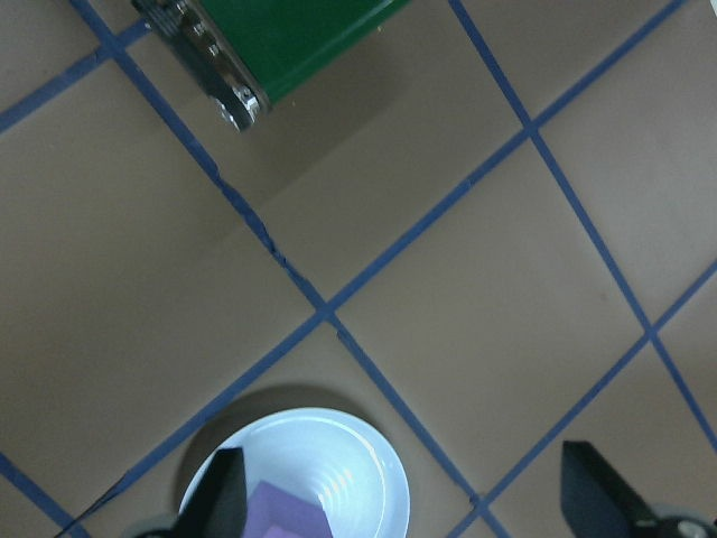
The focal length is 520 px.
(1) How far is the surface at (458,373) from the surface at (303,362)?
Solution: 0.140 meters or so.
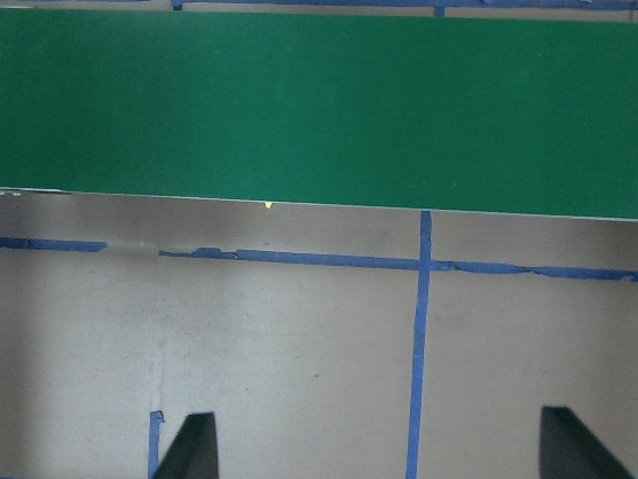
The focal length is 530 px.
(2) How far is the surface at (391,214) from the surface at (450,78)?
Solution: 0.135 meters or so.
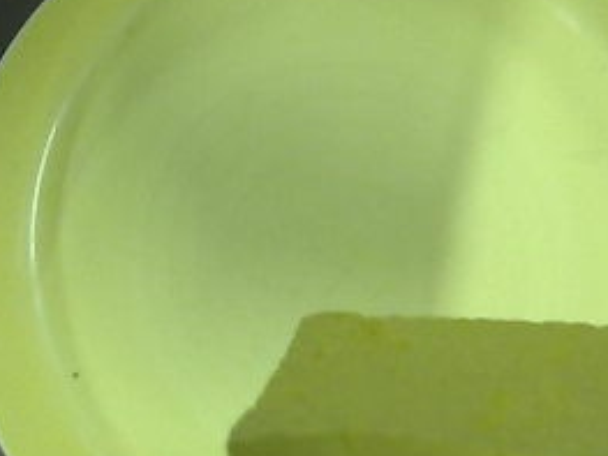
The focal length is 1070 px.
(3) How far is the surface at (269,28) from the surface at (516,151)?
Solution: 0.074 meters or so.
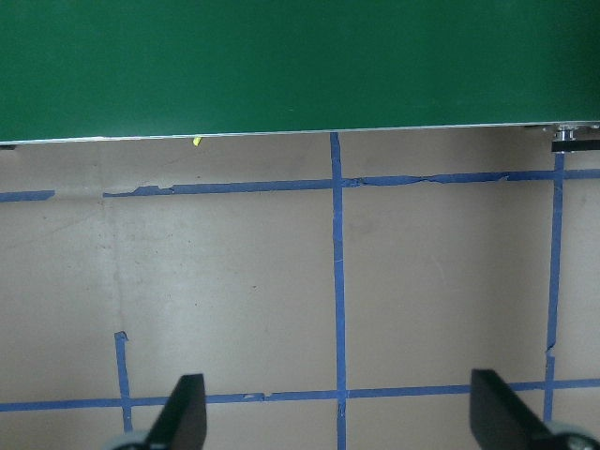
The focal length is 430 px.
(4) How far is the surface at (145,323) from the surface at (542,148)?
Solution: 0.474 meters or so.
